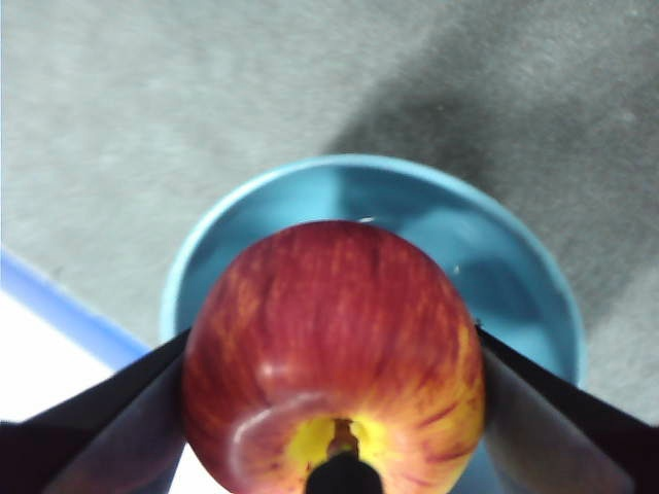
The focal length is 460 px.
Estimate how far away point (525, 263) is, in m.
0.14
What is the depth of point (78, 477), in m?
0.07
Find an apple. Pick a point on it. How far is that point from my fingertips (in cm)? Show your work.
Where the fingertips would meet: at (337, 334), depth ≈ 13.4 cm
Apple: at (333, 342), depth ≈ 8.5 cm
Ahead = object depth − fingertip depth = 8.5 − 13.4 = -4.9 cm
Right of the fingertips ≈ -0.1 cm
Down from the fingertips ≈ -0.8 cm
Distance = √(ahead² + right² + down²) = √((-4.9)² + (-0.1)² + (-0.8)²) = 5.0 cm
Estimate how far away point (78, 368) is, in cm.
24.9
